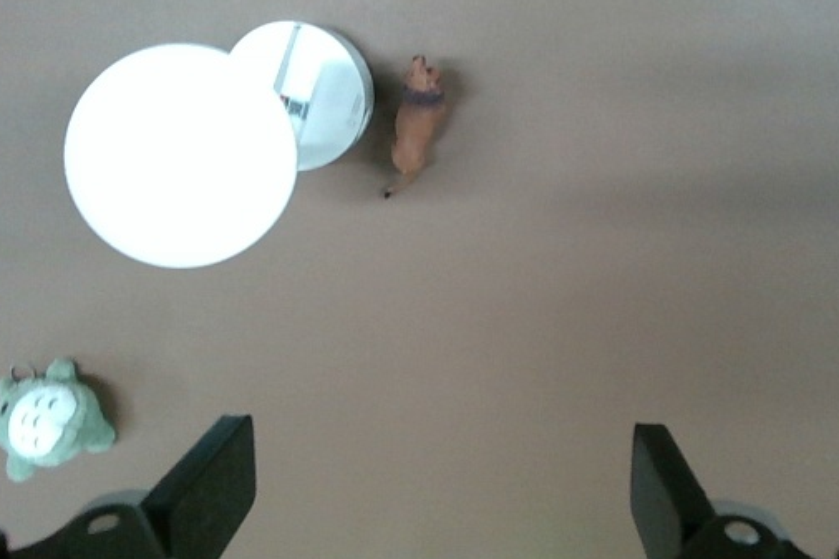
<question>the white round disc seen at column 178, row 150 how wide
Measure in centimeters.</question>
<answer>roughly 11.6 cm</answer>
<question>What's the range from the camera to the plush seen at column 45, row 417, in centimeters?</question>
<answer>It's about 57.6 cm away.</answer>
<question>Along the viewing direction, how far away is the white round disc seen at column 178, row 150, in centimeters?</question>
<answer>The camera is 33.2 cm from the white round disc seen at column 178, row 150.</answer>
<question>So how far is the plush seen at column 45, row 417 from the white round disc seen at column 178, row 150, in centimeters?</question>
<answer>Roughly 40.4 cm.</answer>
